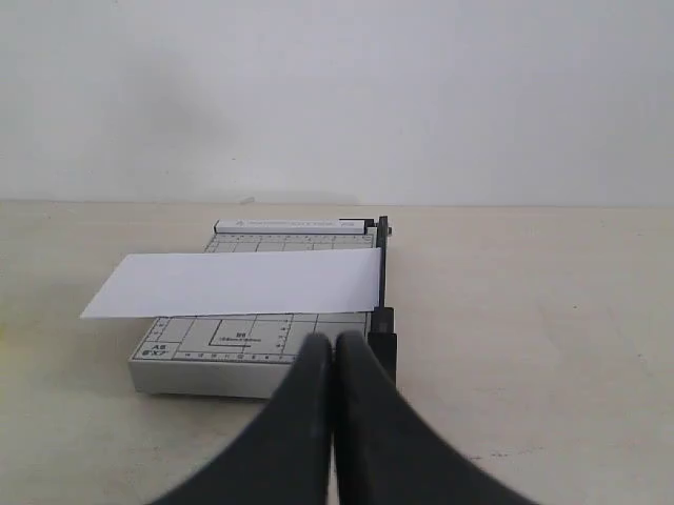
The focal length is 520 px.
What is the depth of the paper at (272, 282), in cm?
47.7
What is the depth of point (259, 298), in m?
0.45
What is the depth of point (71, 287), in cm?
55.1
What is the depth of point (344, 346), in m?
0.11
